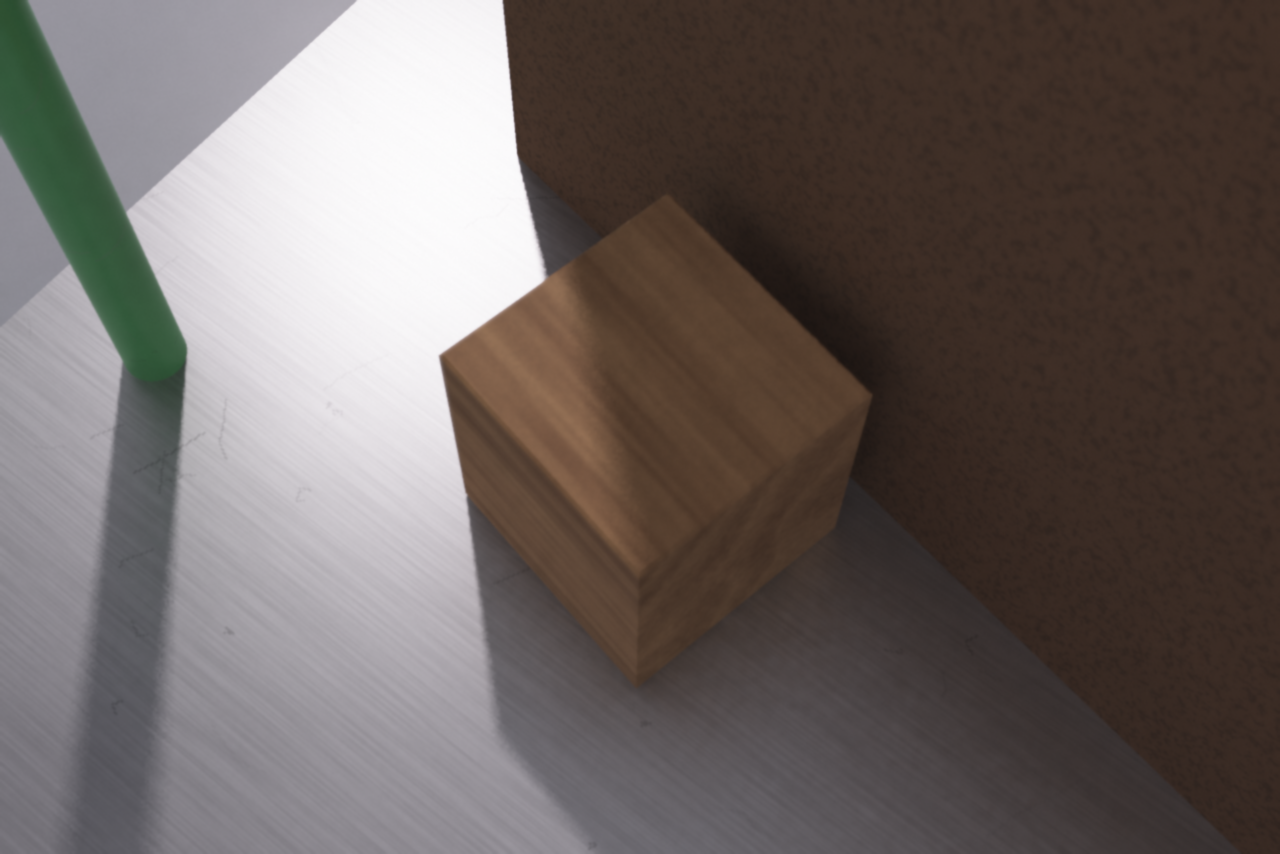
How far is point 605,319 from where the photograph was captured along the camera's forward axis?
0.256 metres

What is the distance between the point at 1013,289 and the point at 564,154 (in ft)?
0.371

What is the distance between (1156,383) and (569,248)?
0.451 feet

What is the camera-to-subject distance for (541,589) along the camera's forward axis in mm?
290

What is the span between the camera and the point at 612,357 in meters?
0.253

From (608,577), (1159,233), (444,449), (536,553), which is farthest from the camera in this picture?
(444,449)

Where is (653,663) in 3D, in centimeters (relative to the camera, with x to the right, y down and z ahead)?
(0.2, 3.8, 27.8)

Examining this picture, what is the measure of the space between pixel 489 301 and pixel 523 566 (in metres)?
0.052

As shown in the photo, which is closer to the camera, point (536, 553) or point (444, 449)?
point (536, 553)

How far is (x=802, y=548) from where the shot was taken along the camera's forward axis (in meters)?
0.290

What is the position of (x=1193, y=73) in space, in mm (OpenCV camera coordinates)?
(55, -35, 170)

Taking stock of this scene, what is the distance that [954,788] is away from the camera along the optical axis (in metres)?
0.276

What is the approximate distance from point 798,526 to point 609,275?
0.172ft

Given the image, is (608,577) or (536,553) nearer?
(608,577)

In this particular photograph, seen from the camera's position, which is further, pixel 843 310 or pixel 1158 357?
pixel 843 310

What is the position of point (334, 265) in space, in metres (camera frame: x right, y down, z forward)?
(-0.056, -0.030, 0.318)

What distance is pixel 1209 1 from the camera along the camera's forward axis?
162 mm

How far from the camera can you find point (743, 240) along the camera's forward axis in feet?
0.900

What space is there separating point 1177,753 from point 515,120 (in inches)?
6.27

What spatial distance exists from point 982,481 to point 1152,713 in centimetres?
4.5

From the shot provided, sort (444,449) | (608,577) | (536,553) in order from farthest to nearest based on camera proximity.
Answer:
(444,449)
(536,553)
(608,577)

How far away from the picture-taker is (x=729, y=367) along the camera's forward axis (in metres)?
0.252

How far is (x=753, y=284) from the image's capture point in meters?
0.259
